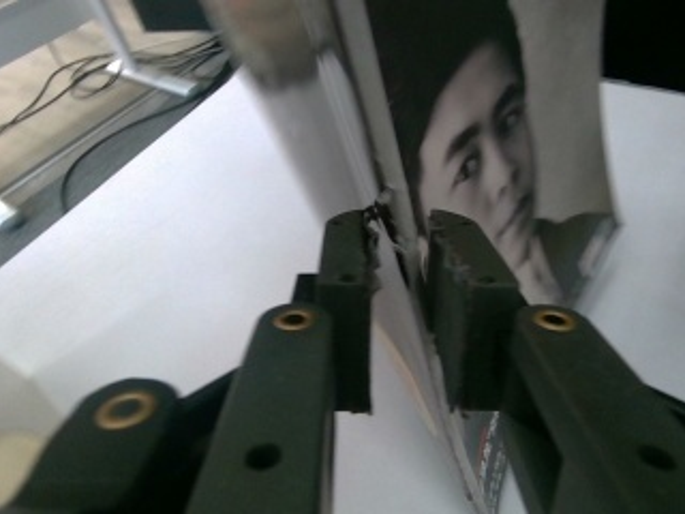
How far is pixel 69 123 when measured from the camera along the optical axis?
1779mm

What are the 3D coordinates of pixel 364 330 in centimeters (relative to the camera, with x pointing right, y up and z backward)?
(0.4, -1.3, -8.4)

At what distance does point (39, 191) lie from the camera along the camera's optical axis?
5.041 ft

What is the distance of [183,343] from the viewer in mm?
317

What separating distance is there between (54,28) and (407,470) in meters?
2.001

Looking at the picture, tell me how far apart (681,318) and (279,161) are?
0.330 metres

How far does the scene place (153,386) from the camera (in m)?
0.067

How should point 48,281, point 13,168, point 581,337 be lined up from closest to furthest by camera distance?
point 581,337
point 48,281
point 13,168

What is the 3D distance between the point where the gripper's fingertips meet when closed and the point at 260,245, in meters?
0.264

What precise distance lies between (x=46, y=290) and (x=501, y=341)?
383 mm

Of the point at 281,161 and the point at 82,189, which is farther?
the point at 82,189

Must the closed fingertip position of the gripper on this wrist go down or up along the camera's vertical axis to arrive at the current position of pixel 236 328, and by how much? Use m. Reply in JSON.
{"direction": "down", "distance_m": 0.042}

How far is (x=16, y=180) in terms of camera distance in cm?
159.4

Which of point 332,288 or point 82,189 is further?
point 82,189

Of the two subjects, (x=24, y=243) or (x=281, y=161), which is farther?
(x=24, y=243)

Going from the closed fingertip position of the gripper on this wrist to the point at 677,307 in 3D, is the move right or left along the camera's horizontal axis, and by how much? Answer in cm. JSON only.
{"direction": "right", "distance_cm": 19.4}

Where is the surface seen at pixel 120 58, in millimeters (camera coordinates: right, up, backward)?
(-882, 792, -1885)

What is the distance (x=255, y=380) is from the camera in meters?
0.064

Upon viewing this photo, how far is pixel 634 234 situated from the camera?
31.8cm

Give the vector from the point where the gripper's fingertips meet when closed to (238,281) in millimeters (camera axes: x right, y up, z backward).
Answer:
(-92, -12, -232)

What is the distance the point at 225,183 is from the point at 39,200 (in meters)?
1.393

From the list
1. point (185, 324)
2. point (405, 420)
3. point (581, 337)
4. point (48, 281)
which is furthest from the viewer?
point (48, 281)

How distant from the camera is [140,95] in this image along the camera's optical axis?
183.8 cm

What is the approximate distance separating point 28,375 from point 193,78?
1772mm

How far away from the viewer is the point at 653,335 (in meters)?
0.269

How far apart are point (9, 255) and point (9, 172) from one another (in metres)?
0.432

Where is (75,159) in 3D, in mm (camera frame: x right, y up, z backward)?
(-910, 334, -1625)
